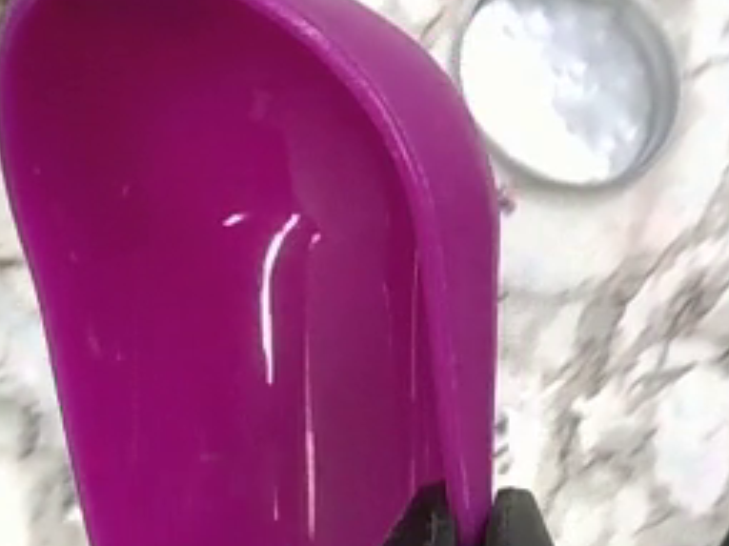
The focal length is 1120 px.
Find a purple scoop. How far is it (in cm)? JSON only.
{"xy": [221, 247], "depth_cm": 15.6}
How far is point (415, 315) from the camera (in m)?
0.151
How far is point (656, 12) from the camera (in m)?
0.427
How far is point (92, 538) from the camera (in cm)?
15.0
